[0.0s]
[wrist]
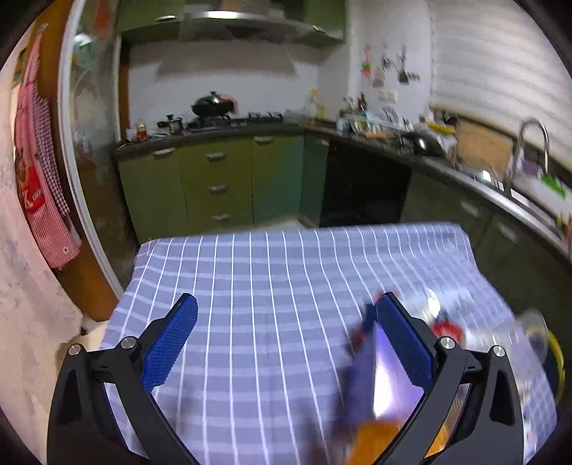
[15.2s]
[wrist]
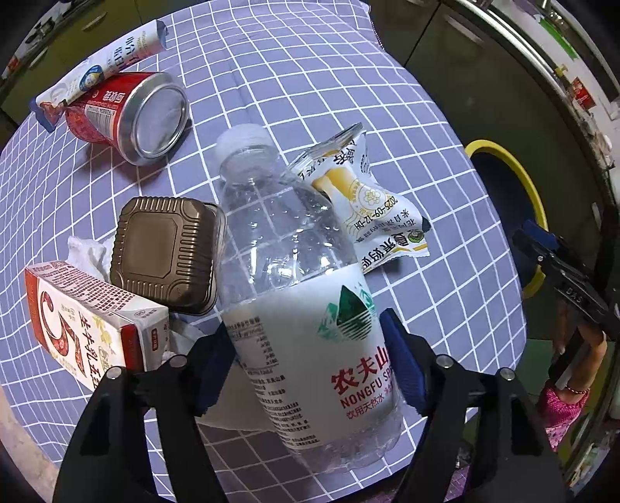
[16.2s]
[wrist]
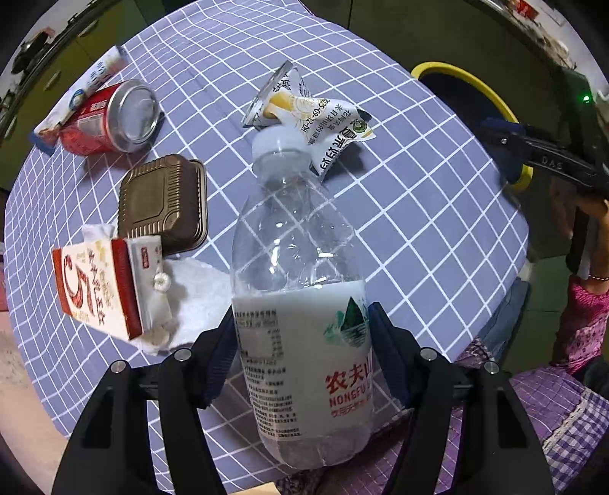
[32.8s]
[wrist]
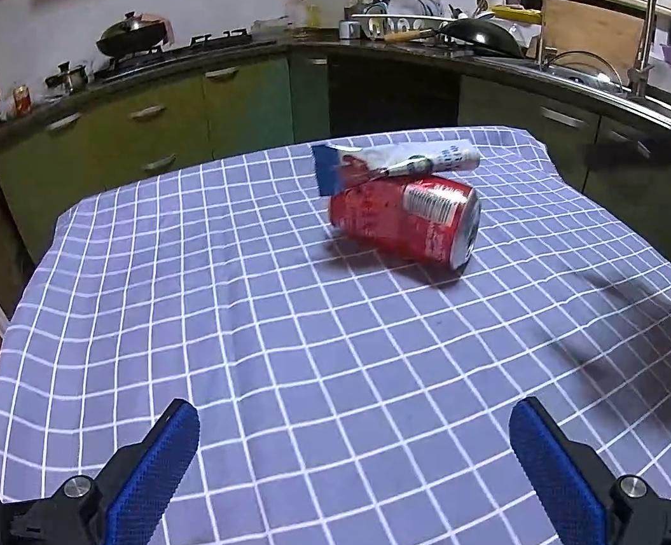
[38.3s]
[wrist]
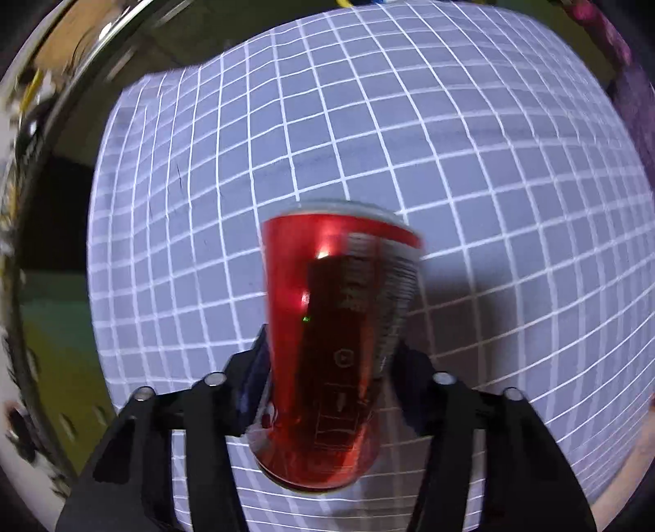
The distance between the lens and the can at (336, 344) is 7.1 cm.
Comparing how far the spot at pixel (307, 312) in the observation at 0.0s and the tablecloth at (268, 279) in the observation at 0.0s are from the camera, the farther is the tablecloth at (268, 279) in the observation at 0.0s.
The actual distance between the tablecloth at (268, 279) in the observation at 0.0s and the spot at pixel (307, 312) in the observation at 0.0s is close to 7.2 cm.
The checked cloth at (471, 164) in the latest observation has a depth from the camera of 11.7 cm.
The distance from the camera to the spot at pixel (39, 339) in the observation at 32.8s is 22.5 cm.
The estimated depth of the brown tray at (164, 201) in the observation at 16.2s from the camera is 12.7 cm.
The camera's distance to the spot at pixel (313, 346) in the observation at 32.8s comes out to 24.0 cm.
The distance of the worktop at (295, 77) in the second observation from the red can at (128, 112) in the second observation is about 14.0 cm.
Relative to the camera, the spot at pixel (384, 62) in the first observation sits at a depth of 112.3 cm.
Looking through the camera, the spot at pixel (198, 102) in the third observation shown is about 16.6 cm away.
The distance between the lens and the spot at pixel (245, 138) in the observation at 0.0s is 127.0 cm.
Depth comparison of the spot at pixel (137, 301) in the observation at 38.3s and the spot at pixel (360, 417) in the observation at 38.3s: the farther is the spot at pixel (137, 301) in the observation at 38.3s.
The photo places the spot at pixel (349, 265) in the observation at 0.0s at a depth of 31.7 cm.
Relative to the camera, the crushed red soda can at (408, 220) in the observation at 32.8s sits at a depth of 27.6 cm.
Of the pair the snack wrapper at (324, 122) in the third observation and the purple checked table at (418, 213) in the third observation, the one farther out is the purple checked table.
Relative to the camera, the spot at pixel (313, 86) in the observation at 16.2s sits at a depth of 16.6 cm.
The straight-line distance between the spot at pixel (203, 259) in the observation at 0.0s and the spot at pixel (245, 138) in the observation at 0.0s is 117.4 cm.
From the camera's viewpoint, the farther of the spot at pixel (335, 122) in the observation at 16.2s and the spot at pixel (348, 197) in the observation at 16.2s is the spot at pixel (348, 197) in the observation at 16.2s.
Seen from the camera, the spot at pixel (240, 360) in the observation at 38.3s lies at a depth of 8.6 cm.
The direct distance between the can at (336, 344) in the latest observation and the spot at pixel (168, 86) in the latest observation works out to 30.9 cm.
